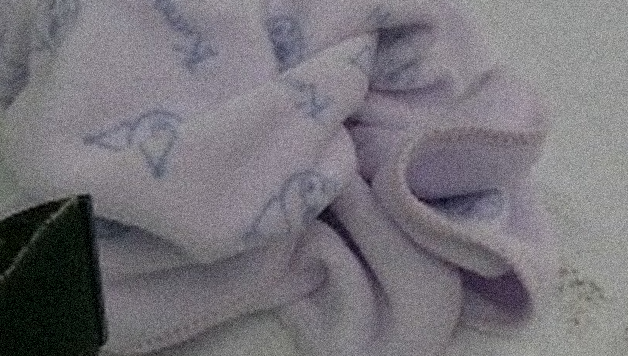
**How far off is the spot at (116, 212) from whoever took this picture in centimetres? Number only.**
15.5

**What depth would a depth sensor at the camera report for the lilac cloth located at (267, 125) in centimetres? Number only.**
16.2

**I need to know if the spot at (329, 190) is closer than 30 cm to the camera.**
yes

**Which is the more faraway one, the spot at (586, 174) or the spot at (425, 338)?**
spot at (586, 174)

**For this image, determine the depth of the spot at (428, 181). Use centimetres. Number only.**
17.9

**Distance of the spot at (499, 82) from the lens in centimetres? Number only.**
17.7

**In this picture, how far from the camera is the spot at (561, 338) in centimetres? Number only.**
19.5

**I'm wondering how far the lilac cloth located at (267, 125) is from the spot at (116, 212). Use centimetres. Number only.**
4.1

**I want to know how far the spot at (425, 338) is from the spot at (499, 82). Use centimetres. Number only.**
7.1

